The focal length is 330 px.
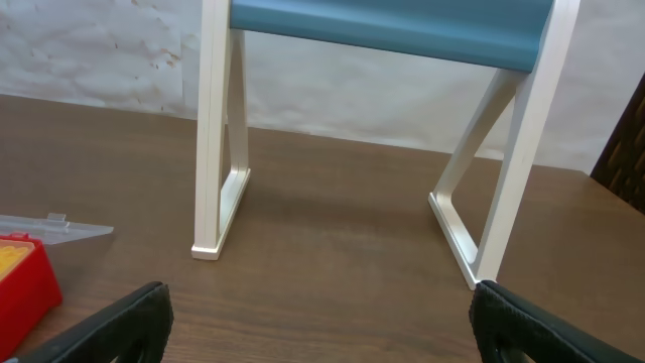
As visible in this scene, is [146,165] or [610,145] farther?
[610,145]

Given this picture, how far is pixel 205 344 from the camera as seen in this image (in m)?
0.251

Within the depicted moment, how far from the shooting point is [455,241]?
1.239 ft

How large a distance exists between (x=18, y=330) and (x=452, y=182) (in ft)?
1.452

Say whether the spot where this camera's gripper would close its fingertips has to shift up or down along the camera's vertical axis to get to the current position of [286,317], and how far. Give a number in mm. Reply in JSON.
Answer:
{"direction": "down", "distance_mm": 79}

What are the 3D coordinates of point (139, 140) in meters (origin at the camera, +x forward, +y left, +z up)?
(0.510, 0.281, 0.067)

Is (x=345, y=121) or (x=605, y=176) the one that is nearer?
(x=345, y=121)

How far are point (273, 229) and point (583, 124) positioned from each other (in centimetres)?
63.0

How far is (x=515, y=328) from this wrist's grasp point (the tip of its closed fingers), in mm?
50

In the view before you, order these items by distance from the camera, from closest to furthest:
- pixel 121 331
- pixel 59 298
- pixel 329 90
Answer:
pixel 121 331, pixel 59 298, pixel 329 90

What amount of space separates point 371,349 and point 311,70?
45.0 cm

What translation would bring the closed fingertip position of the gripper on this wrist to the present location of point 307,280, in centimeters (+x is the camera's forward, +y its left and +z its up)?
(22.0, 1.3, -5.9)

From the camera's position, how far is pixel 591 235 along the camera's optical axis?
17.83 inches

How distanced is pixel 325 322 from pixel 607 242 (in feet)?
1.375

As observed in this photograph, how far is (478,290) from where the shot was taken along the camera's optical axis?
9.5cm

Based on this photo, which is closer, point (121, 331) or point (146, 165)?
point (121, 331)

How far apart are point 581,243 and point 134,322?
528 millimetres

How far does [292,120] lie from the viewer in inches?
23.97

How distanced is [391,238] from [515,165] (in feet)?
0.507

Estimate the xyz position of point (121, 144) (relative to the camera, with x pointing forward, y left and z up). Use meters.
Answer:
(0.491, 0.298, 0.059)

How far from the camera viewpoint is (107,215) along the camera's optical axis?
14.08 inches

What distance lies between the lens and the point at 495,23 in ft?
0.891

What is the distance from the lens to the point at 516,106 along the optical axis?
0.292 meters

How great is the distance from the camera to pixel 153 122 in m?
0.569

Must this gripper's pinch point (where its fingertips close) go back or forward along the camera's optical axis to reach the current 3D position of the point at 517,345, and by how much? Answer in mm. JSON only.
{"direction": "back", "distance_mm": 21}

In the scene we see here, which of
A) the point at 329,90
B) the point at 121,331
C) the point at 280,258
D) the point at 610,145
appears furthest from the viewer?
the point at 610,145

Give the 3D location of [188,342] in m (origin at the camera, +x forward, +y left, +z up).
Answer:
(0.250, 0.100, -0.121)
